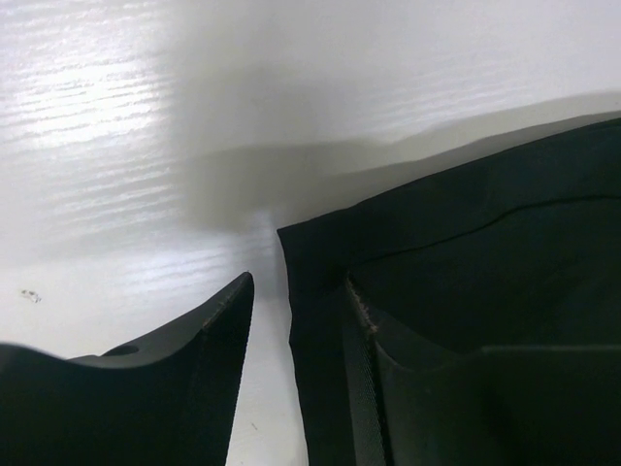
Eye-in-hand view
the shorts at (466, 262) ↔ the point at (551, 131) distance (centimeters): 7.2
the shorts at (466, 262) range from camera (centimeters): 18.4
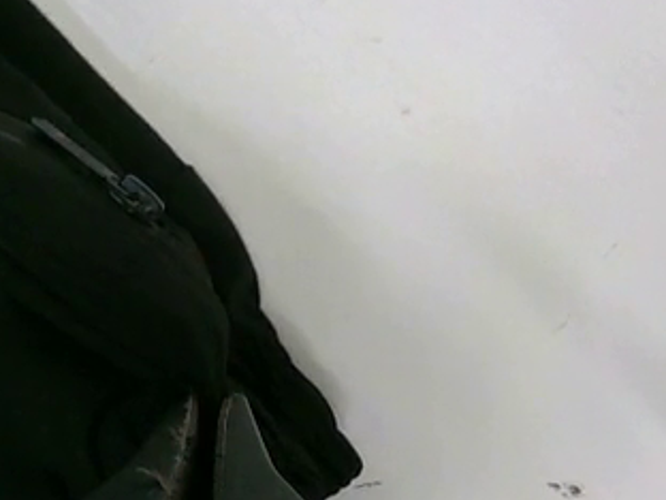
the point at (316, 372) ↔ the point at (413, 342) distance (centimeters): 2.7
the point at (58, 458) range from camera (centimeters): 18.3
